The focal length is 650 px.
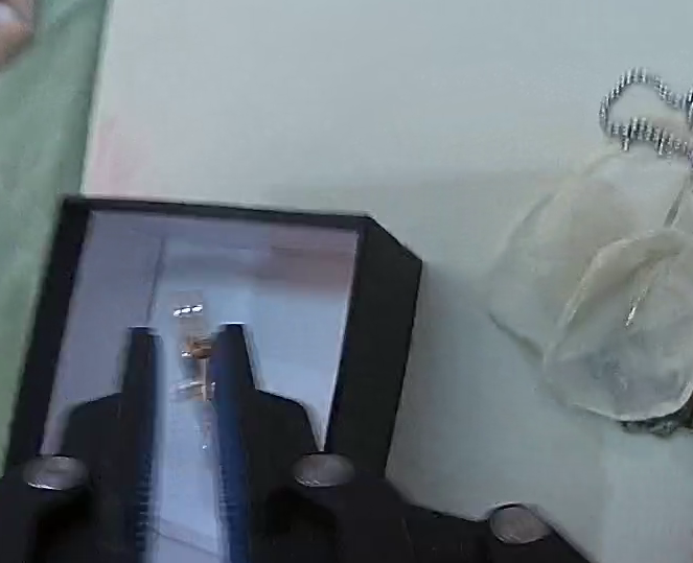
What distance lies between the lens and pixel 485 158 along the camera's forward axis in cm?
20.7

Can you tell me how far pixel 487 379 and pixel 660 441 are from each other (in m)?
0.06

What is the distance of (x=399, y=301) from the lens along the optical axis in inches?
7.27

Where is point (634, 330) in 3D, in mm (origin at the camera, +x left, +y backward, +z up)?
(-82, -168, -16)

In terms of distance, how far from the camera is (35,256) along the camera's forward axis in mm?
279

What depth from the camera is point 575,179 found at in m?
0.18

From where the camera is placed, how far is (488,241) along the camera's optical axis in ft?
0.66

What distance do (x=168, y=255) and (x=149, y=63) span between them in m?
0.09

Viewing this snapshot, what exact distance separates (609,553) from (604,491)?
0.77 inches

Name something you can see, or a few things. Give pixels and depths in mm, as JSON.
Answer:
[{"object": "sheer white pouch", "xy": [641, 291], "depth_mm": 165}, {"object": "black box", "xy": [223, 291], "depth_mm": 229}]

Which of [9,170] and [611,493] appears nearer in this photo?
[611,493]

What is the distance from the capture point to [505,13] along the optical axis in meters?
0.21

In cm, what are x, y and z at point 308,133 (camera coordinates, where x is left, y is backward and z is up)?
(1.3, -23.1, 5.4)

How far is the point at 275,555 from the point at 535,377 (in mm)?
133

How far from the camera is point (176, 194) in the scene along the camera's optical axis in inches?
9.75

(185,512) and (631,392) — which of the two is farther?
(185,512)

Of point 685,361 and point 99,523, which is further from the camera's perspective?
point 685,361

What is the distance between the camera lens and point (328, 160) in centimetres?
22.7
